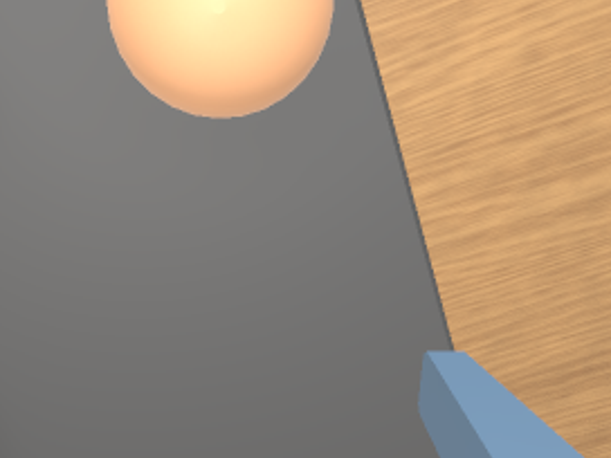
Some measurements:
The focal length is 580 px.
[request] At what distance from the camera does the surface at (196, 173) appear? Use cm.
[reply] ~18.9 cm
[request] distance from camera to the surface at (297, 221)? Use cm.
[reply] ~20.0 cm
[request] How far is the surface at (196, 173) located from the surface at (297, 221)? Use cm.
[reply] ~3.8 cm
